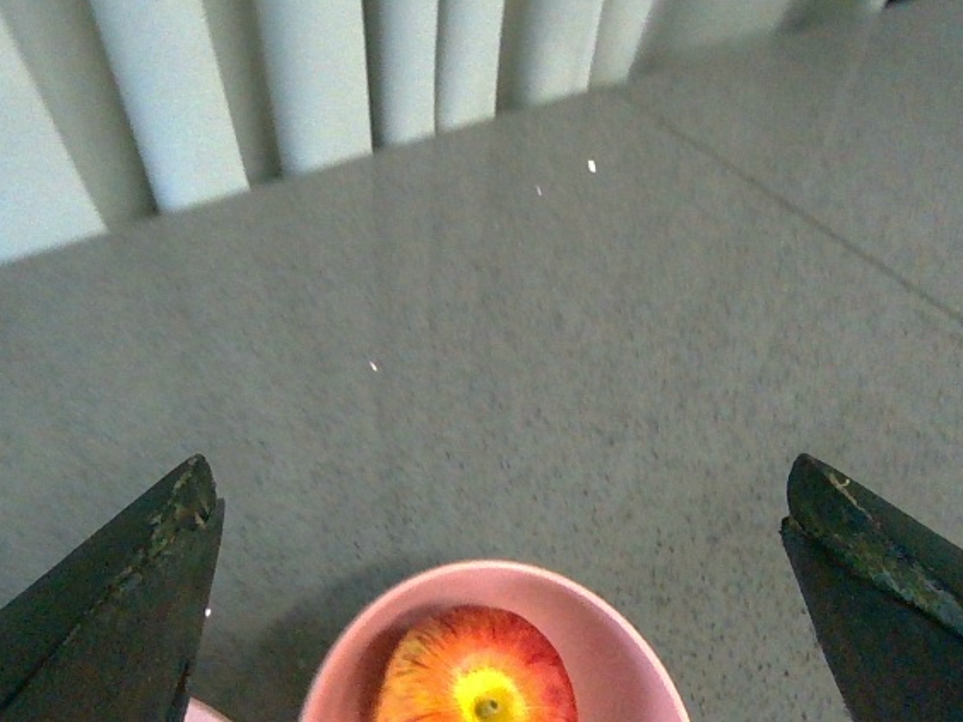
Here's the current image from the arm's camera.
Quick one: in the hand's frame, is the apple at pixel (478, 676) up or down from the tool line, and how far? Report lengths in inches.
Down 5.6 inches

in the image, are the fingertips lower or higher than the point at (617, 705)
Higher

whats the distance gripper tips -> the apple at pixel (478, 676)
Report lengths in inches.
About 6.1 inches

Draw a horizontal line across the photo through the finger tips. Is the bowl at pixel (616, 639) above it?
No

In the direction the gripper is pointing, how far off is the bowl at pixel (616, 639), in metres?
About 0.072 metres

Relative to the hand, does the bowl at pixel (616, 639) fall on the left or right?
Right

